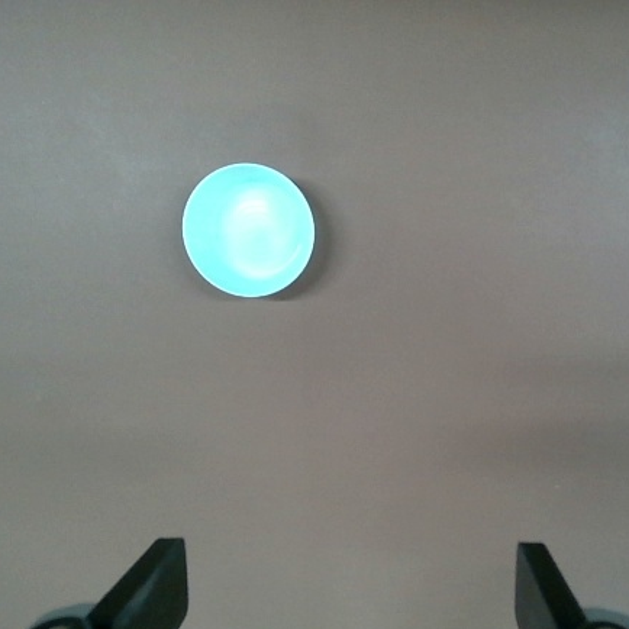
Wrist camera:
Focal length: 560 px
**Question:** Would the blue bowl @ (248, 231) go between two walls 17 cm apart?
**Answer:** yes

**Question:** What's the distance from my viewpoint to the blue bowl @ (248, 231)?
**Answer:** Maybe 0.547 m.

